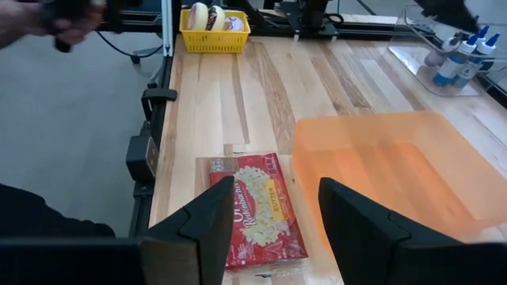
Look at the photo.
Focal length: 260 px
Question: The orange bin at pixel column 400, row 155 within 800 mm of the fingers' ends?
Answer: Yes

Question: How far must the end effector move forward until its tips are level with the red food packet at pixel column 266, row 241?
Answer: 147 mm

Question: How far above or below the gripper's pointing line does the red food packet sit in the in-hand camera?
Answer: Down: 158 mm

